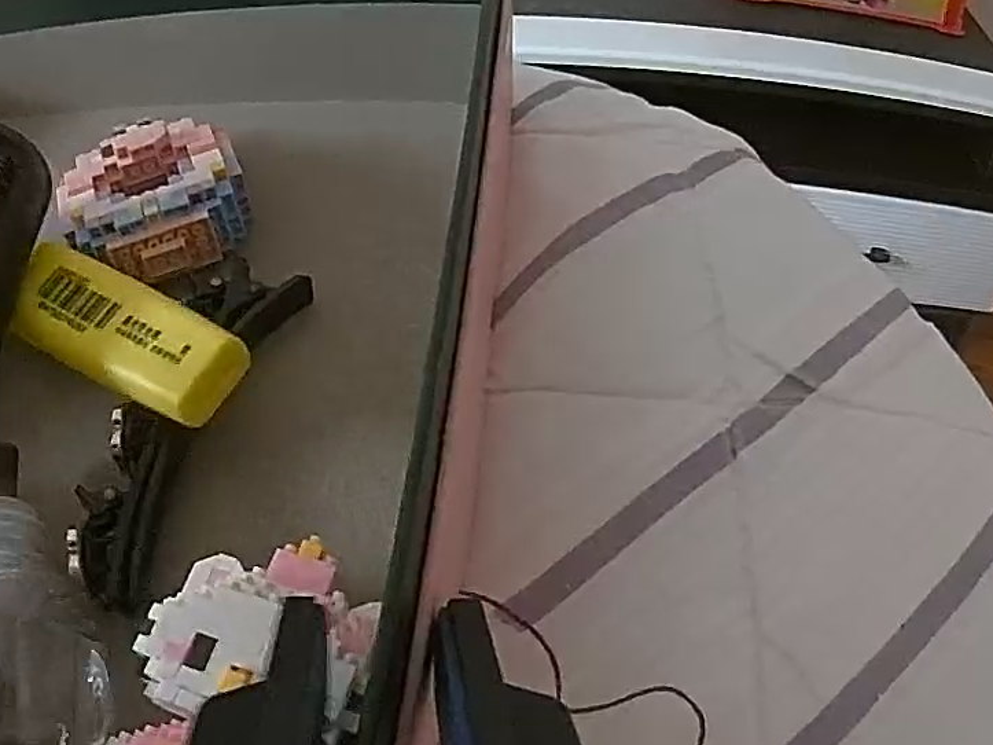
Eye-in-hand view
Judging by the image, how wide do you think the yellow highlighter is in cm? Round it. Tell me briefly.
Best guess: 2 cm.

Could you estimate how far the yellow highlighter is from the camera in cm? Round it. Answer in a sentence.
The depth is 18 cm.

